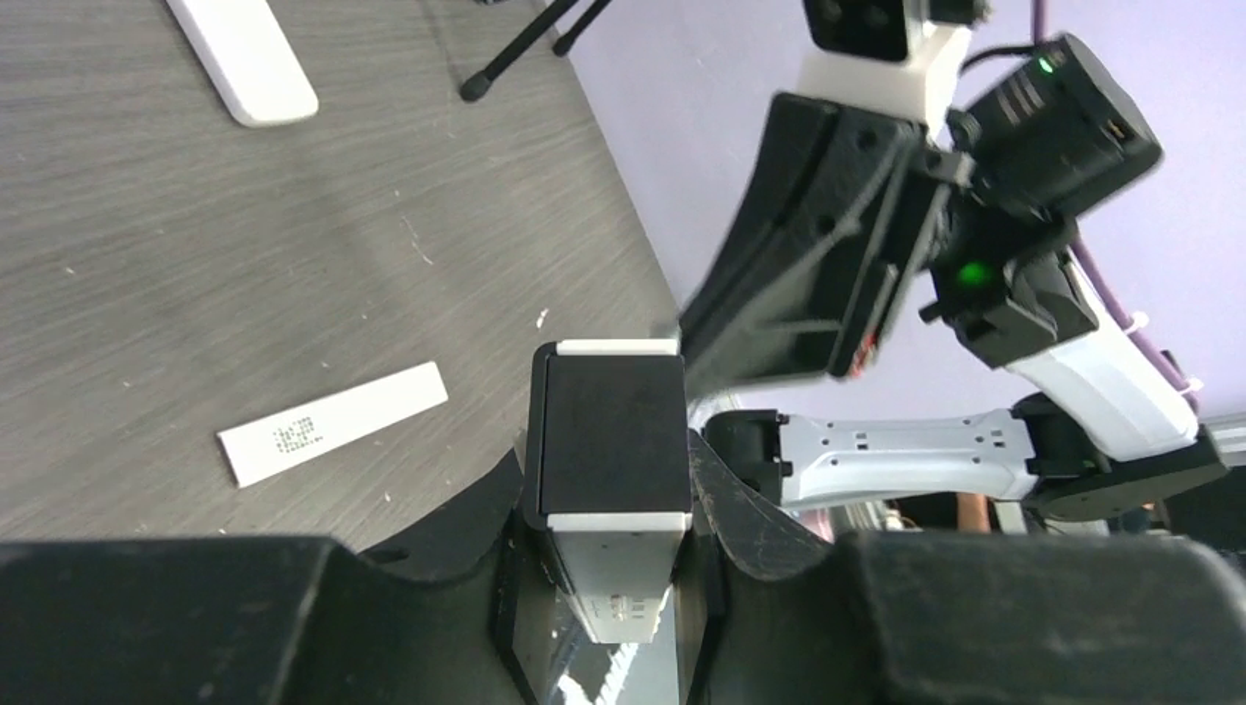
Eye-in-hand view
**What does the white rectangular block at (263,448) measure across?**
2.7 cm

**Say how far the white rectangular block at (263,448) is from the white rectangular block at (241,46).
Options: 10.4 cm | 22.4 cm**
22.4 cm

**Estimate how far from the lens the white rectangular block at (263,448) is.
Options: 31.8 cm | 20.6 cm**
31.8 cm

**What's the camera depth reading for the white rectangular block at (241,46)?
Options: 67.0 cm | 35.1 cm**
35.1 cm

